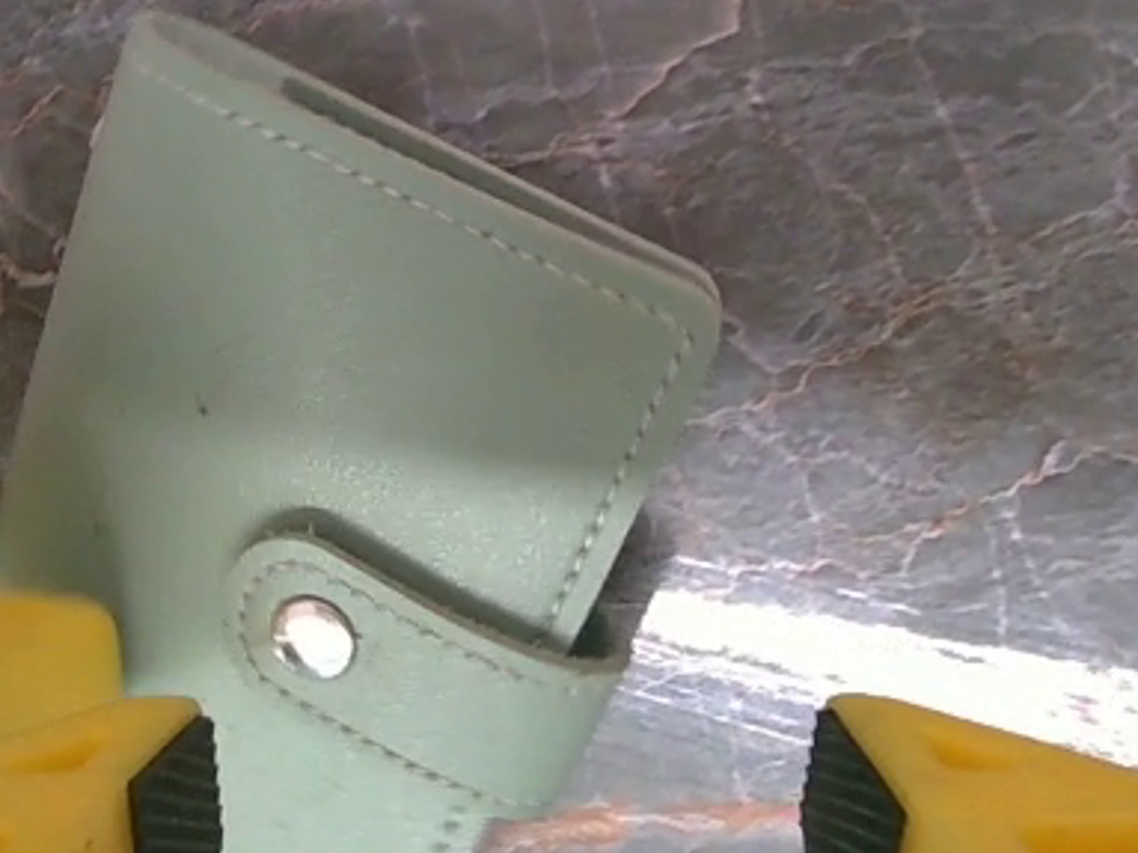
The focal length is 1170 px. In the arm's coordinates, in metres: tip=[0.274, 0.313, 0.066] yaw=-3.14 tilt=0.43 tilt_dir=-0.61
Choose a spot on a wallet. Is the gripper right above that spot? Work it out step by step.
Wallet: pixel (358, 399)
Spot straight below the gripper: (614, 582)
Gap right in the picture ≈ -0.028 m
Gap up in the picture ≈ 0.018 m
Picture right, in the arm's axes = (cos(yaw), sin(yaw)) = (cos(-3.14), sin(-3.14)) = (-1.000, -0.002)
Picture up, in the arm's axes = (-sin(yaw), cos(yaw)) = (0.002, -1.000)
Move = gap right · picture right + gap up · picture up = -0.028 · (-1.000, -0.002) + 0.018 · (0.002, -1.000) = (0.028, -0.018) m
New position = tip + move = (0.274, 0.313) + (0.028, -0.018) = (0.302, 0.295) m
Distance to move = √(0.028² + (-0.018)²) = 0.033 m
Lined up (within 0.02 m)? 0.033 ≥ 0.02, so no
